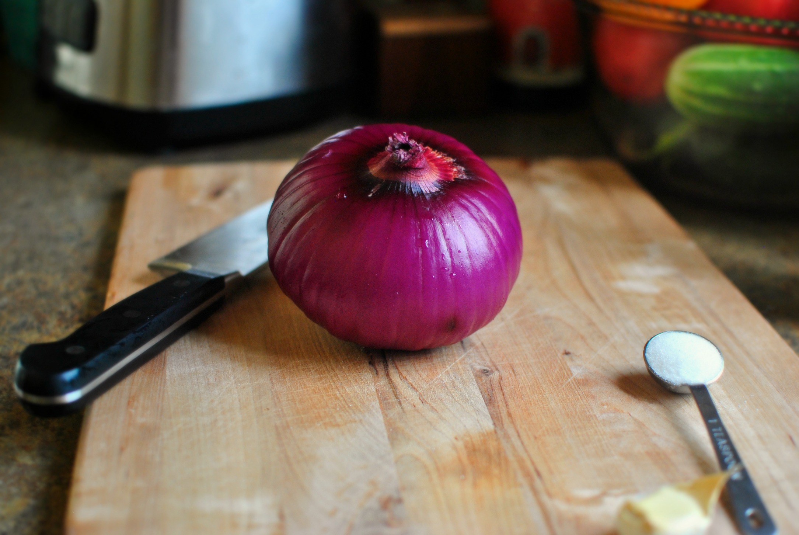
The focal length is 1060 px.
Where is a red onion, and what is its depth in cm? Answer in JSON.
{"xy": [394, 238], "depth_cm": 39.9}
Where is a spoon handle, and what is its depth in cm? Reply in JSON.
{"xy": [740, 479], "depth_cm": 37.5}
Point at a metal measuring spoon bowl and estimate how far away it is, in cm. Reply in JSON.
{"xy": [682, 360], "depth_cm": 42.5}
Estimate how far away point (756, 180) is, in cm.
58.1
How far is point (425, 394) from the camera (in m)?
0.420
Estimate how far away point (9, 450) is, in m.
0.412
